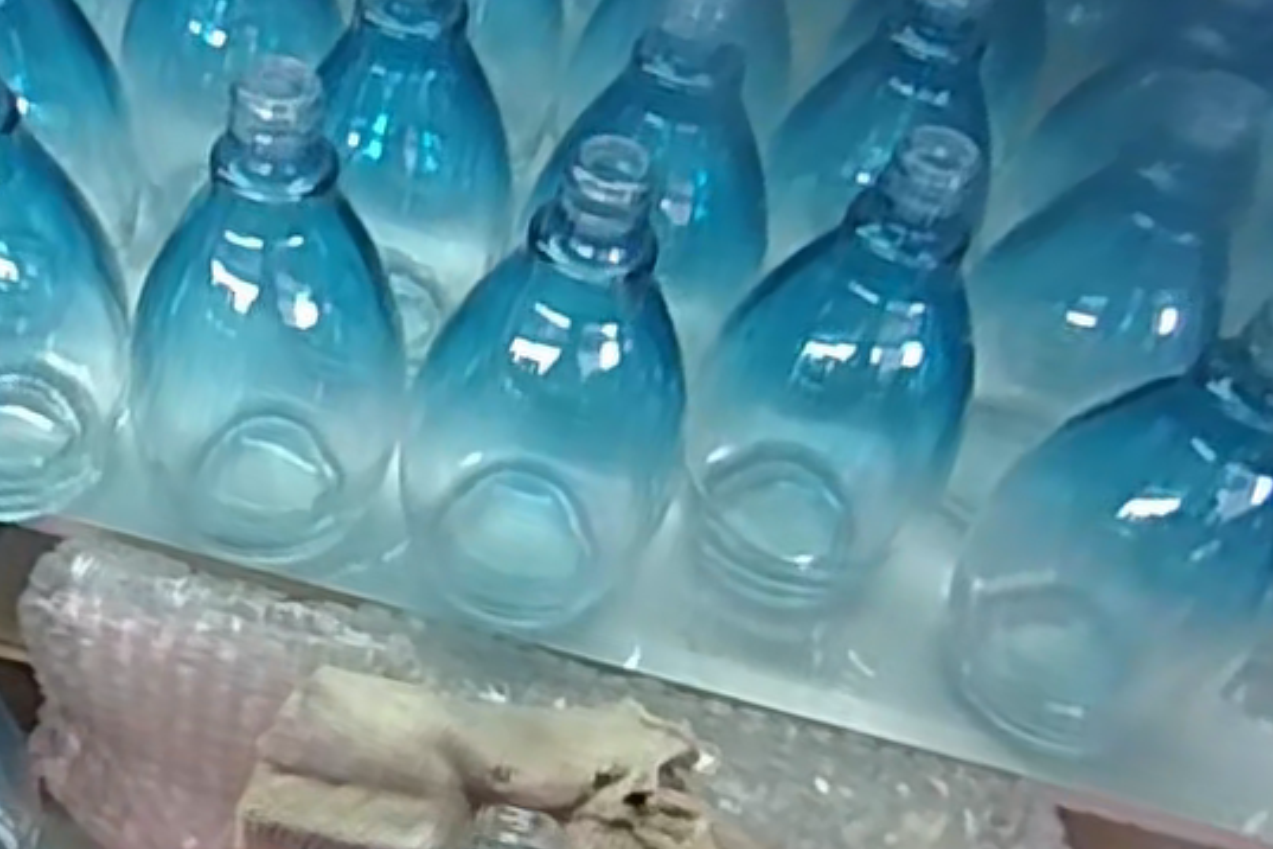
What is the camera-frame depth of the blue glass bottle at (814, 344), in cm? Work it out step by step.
Edges: (929, 125), (783, 618)
Actual span parallel to the image plane ≈ 14.0 cm
Apparent span = √((929 − 783)² + (618 − 125)²) = 514 px
Focal length ≈ 1460 px
Depth = focal length × actual span / apparent span = 1460 × 14.0 / 514 = 39.8 cm
